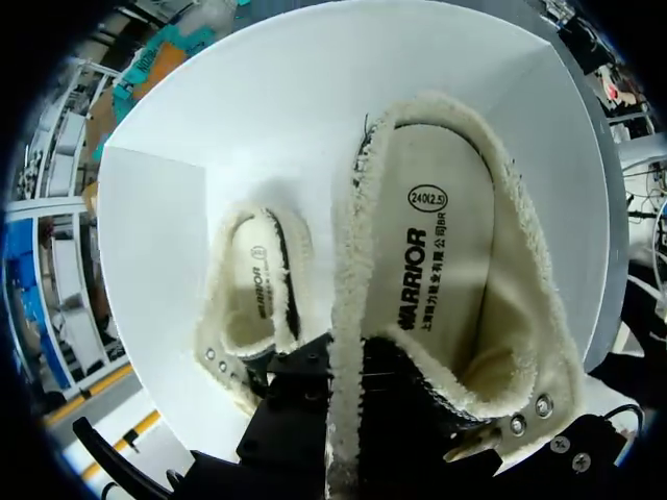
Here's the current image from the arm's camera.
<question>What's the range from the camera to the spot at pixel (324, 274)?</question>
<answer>0.211 m</answer>
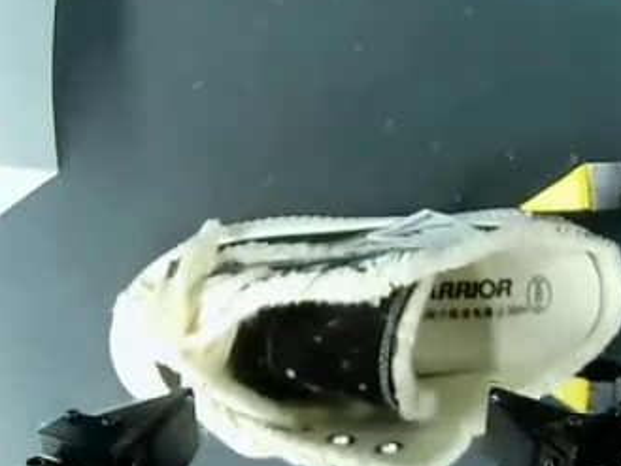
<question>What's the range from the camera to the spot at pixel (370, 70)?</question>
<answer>0.208 m</answer>
